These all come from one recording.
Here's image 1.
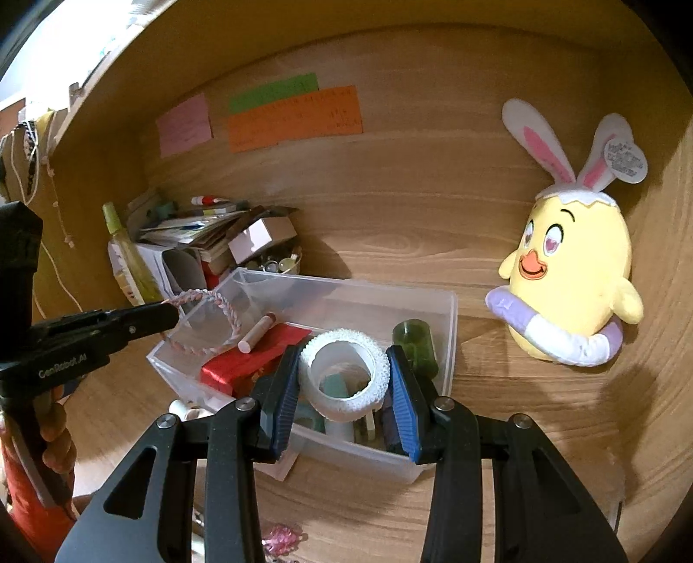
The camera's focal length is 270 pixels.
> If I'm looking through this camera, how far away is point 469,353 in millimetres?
~262 millimetres
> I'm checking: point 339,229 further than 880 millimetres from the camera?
Nope
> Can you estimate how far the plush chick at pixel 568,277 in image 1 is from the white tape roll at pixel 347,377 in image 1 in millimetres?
~198 millimetres
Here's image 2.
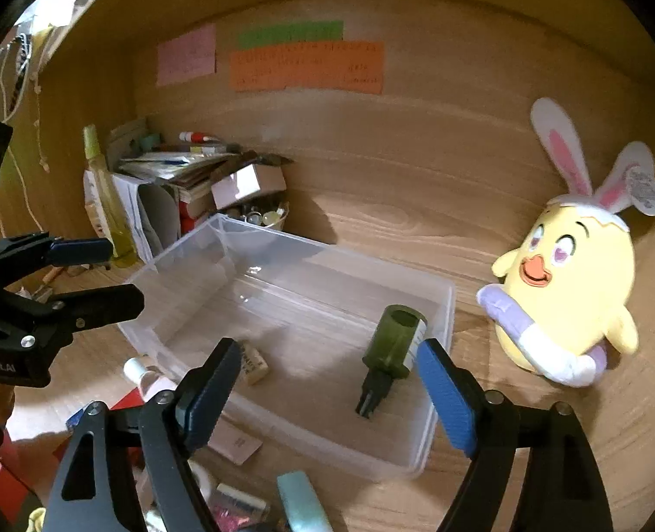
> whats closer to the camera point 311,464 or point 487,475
Point 487,475
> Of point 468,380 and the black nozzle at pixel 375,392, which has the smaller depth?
Point 468,380
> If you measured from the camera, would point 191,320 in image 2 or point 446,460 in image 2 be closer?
Point 446,460 in image 2
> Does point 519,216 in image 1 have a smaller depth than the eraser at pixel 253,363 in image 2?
Nope
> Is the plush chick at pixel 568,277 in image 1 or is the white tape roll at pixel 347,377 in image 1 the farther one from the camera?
The plush chick
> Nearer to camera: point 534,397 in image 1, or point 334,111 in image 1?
Point 534,397 in image 1
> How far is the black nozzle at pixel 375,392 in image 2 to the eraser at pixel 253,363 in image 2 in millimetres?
~104 millimetres
